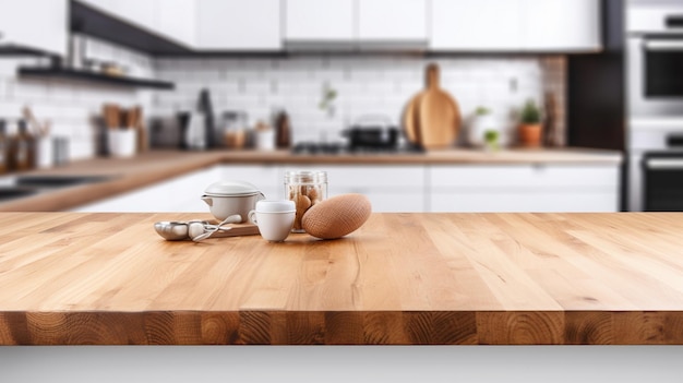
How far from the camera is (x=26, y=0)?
245cm

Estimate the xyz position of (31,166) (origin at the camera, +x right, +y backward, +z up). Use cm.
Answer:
(-123, -310, 10)

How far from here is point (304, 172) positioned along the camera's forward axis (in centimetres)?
158

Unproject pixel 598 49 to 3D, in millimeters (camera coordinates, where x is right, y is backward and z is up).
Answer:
(1458, -4426, 805)

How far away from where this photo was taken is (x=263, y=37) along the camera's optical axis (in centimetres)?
450

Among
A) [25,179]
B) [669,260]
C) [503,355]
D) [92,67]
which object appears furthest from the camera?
[92,67]

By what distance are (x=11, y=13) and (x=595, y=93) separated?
3247 millimetres

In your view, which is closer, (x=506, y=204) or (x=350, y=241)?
(x=350, y=241)

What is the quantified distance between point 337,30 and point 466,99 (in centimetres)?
98

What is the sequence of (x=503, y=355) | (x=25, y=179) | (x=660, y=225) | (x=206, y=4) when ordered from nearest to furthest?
(x=503, y=355), (x=660, y=225), (x=25, y=179), (x=206, y=4)

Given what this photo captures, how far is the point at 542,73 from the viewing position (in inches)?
195

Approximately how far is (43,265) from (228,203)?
49cm

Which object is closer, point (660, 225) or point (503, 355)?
point (503, 355)

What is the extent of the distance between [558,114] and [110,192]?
10.6 feet

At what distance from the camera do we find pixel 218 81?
4938mm

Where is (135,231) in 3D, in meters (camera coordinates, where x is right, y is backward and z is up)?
(-0.41, -1.56, -0.08)

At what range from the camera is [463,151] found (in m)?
4.48

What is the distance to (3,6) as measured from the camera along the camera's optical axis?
2.30m

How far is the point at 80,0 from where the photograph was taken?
283 centimetres

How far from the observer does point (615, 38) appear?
4.21 meters

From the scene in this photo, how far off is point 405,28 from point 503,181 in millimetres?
1081

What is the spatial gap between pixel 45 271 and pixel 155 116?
396 centimetres

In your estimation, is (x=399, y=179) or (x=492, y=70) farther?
(x=492, y=70)
